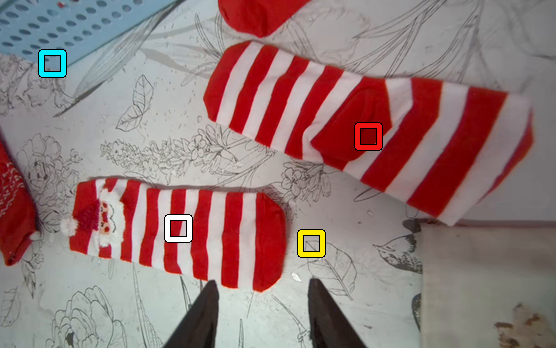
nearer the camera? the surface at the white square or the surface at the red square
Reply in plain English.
It looks like the surface at the red square is nearer.

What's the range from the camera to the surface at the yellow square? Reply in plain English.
Estimated at 17.7 cm.

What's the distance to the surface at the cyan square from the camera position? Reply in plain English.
24.7 cm or so.

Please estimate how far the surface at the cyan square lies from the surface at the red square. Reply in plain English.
That's roughly 37.6 cm.

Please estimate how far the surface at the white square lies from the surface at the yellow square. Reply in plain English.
12.6 cm

